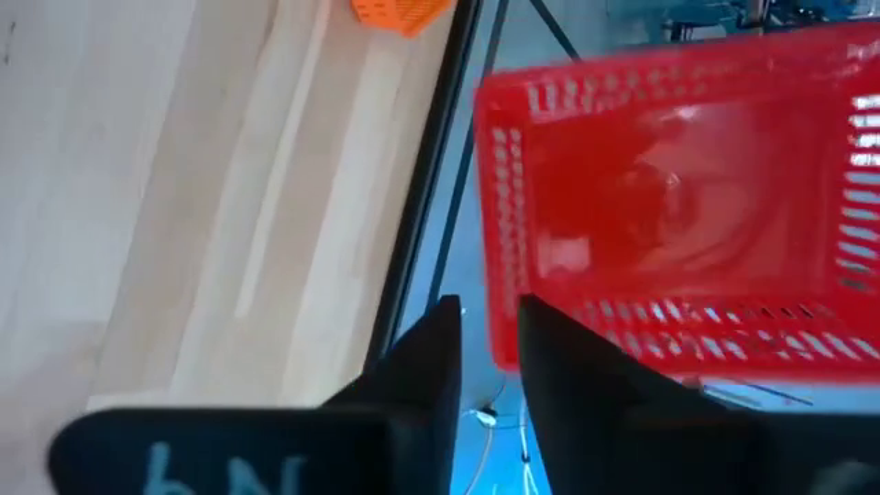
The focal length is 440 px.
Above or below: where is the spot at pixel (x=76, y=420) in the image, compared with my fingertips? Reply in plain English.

The spot at pixel (x=76, y=420) appears below the fingertips in the image.

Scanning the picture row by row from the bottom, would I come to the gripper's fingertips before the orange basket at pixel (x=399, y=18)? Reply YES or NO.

YES.

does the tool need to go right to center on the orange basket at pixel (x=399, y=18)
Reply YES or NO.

NO

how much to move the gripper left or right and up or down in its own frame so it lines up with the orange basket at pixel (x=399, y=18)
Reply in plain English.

Go 4.3 centimeters to the left and 10.1 centimeters up.

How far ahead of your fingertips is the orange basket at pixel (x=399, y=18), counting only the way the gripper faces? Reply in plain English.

About 29.2 centimeters, forward only.

